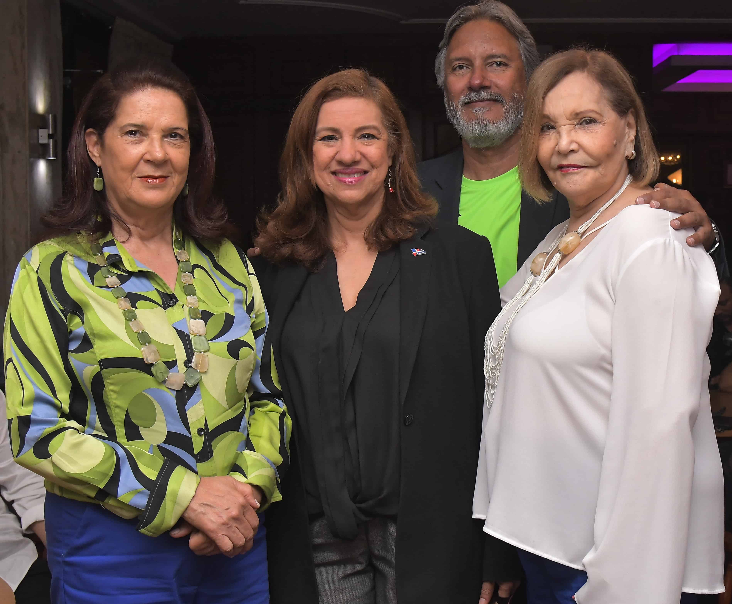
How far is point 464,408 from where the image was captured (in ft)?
6.39

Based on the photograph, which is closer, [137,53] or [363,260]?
[363,260]

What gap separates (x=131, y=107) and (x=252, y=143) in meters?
5.89

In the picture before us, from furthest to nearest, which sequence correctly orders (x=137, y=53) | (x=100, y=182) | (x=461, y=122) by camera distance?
1. (x=137, y=53)
2. (x=461, y=122)
3. (x=100, y=182)

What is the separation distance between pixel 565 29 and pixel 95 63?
412cm

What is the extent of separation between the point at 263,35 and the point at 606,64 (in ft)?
19.6

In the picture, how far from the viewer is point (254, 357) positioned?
6.08ft

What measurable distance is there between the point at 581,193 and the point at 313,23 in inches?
218

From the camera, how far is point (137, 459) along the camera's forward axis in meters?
1.58

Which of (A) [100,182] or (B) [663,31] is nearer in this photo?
(A) [100,182]

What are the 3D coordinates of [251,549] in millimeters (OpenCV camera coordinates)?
(-271, 585, 1800)

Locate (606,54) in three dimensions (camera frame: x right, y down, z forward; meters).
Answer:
(0.57, -0.59, 1.79)

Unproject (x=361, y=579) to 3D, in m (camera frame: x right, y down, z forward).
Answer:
(-0.01, 0.71, 1.96)

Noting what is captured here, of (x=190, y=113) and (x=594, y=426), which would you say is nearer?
(x=594, y=426)

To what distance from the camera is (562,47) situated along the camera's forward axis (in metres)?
7.04

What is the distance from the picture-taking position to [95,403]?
1.61 metres

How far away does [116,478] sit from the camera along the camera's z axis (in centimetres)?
153

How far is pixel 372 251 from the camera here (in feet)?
6.87

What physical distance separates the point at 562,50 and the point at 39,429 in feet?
4.96

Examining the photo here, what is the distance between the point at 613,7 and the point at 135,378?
19.3 ft

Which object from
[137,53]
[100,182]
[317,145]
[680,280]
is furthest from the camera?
[137,53]

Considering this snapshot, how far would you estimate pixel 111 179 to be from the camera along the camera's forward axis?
5.75 feet

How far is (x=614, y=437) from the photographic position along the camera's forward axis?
149 centimetres
